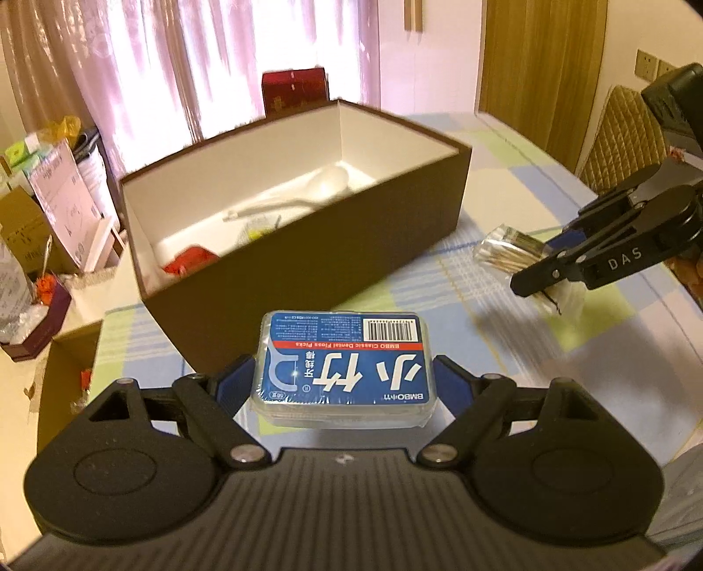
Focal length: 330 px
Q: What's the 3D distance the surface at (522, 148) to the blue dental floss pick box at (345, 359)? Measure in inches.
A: 26.2 inches.
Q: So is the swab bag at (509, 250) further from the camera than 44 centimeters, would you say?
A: No.
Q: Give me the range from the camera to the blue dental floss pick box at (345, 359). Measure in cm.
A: 14.3 centimeters.
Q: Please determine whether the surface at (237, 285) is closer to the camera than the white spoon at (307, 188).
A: Yes.
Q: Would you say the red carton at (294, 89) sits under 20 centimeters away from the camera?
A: No.
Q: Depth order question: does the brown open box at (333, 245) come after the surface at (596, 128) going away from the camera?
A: No.
